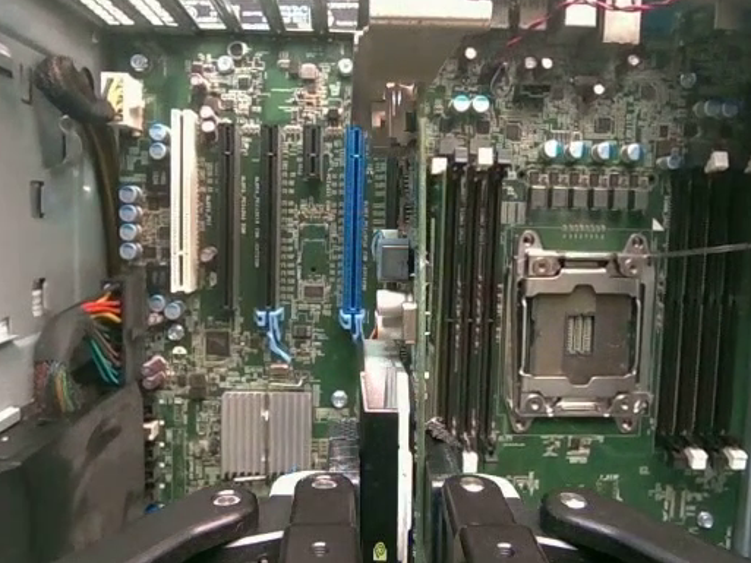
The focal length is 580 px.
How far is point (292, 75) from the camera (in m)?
0.280
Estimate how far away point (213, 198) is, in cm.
28.3
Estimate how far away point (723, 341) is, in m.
0.290
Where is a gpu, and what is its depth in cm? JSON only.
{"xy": [381, 562], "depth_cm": 11.6}
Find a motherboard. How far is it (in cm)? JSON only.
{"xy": [311, 253], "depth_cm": 28.7}
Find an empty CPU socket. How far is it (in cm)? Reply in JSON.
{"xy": [583, 326], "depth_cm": 29.2}
